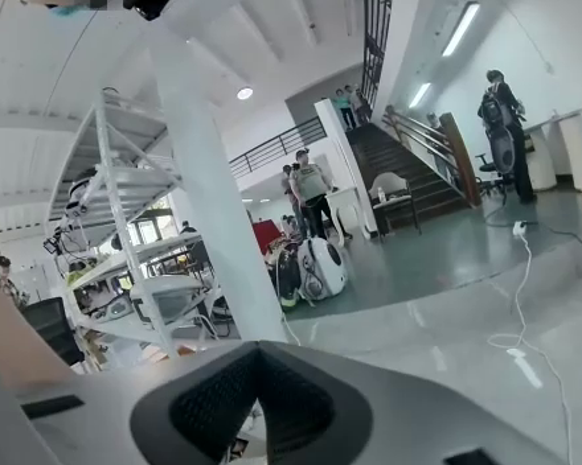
> what's the real distance the point at (254, 169) to the point at (315, 295)
My estimate is 563 centimeters.
> How far is the point at (426, 297) from me, looking through this camera?
About 90 centimeters.
> Need depth of the point at (315, 295) from the camera.
I'd estimate 126 centimeters.
> For this image, determine the depth of the point at (336, 272).
130 centimeters, roughly.
> Kindly provide the distance between the point at (357, 233) and the point at (336, 272).
Roughly 202 centimeters in a straight line.
> From where this photo was taken, how far away is the point at (314, 70)?
The depth is 511 centimeters.
> What's the z-distance of the point at (240, 124) from the camera?
Close to 612 centimeters.
